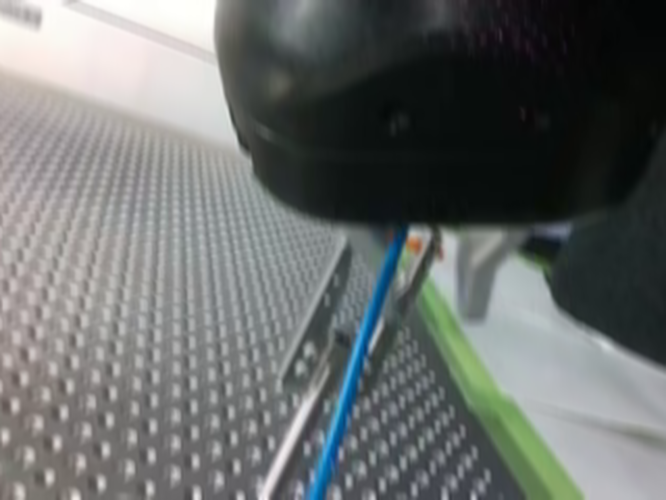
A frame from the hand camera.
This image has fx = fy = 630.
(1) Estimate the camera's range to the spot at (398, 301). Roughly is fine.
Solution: 198 millimeters.
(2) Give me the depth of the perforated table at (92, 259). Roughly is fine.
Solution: 440 millimeters.
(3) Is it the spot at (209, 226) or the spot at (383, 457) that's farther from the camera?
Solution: The spot at (209, 226).
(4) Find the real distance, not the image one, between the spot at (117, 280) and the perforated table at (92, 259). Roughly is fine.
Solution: 30 millimeters.
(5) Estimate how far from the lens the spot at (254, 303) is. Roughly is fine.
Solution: 468 millimeters.
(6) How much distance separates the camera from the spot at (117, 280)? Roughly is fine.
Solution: 423 millimeters.
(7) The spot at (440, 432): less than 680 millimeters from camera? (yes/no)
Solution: Yes.
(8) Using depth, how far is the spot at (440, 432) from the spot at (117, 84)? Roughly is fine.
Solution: 1025 millimeters.
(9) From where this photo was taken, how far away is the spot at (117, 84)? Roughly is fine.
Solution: 1214 millimeters.
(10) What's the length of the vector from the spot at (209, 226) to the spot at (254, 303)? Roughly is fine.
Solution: 125 millimeters.
